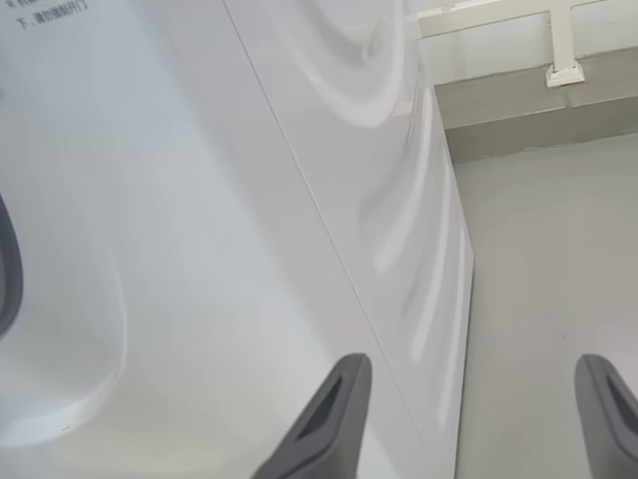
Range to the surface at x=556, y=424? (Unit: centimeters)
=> 50.2 cm.
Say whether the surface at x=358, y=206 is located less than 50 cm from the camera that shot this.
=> Yes.
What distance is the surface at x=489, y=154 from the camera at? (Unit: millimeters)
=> 1080 mm.
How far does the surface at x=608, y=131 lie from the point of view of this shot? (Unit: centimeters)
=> 96.4 cm.
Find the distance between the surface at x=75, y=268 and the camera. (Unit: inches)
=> 13.0 in.
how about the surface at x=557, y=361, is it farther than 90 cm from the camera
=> No.
